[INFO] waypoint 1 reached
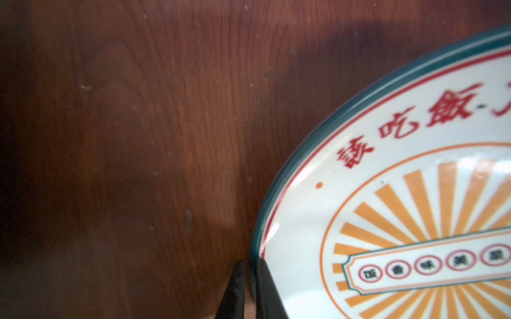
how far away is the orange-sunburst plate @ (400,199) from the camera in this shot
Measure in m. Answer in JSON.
{"estimate_m": 0.093}
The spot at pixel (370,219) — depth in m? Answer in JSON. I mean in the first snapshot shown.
{"estimate_m": 0.097}
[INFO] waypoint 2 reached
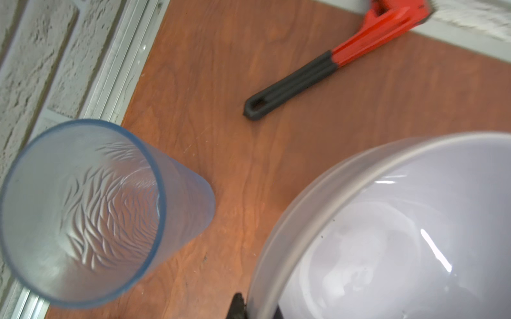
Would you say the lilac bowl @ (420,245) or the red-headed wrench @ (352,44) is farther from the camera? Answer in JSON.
{"estimate": "red-headed wrench"}
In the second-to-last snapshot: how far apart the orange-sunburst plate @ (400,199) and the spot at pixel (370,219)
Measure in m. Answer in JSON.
{"estimate_m": 0.018}
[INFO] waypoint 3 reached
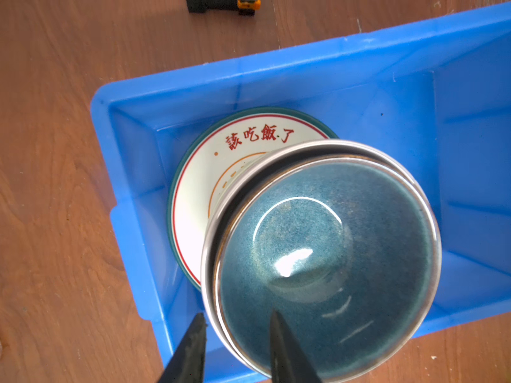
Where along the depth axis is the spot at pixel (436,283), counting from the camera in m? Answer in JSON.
{"estimate_m": 0.145}
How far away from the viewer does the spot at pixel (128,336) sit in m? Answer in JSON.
{"estimate_m": 0.260}
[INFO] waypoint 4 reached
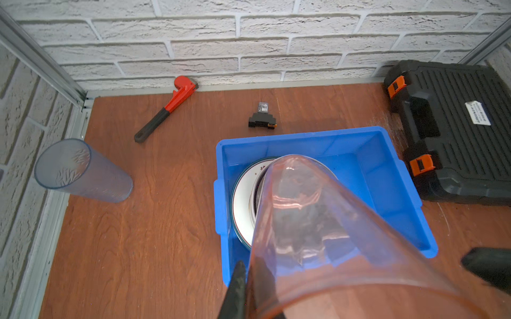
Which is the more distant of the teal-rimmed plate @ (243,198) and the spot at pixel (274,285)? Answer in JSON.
{"estimate": "teal-rimmed plate @ (243,198)"}
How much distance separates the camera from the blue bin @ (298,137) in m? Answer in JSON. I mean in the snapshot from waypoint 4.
{"estimate_m": 0.370}
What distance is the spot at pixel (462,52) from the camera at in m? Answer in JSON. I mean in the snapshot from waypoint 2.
{"estimate_m": 0.253}
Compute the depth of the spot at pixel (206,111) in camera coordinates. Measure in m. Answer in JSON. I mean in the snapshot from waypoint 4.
{"estimate_m": 0.504}
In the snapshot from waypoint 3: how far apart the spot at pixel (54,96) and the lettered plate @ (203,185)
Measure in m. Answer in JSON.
{"estimate_m": 0.189}
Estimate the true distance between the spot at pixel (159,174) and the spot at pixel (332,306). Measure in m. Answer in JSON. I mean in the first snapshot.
{"estimate_m": 0.126}
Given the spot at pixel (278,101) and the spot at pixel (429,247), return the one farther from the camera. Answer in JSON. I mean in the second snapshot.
{"estimate": "spot at pixel (278,101)"}
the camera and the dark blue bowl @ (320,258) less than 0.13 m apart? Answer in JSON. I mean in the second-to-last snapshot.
{"estimate": false}
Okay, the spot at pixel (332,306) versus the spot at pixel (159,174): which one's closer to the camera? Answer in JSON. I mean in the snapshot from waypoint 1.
{"estimate": "spot at pixel (159,174)"}
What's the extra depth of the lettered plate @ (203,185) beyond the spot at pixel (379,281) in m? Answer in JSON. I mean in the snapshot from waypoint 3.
{"estimate_m": 0.050}
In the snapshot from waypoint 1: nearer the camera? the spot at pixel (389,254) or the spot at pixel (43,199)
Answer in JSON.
{"estimate": "spot at pixel (43,199)"}
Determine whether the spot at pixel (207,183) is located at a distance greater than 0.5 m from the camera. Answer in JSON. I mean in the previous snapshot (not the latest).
{"estimate": false}
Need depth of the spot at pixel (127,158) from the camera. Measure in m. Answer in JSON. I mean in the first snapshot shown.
{"estimate_m": 0.087}
